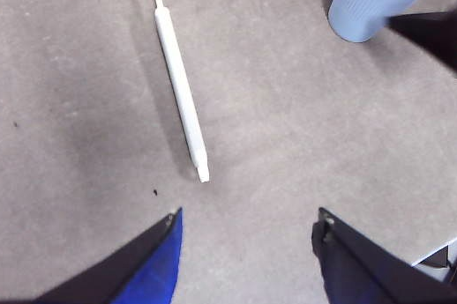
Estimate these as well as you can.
one word, left or right: which side of the cup is the handle on in the picture? Left
Image question: is the cup up or down from the handle? Up
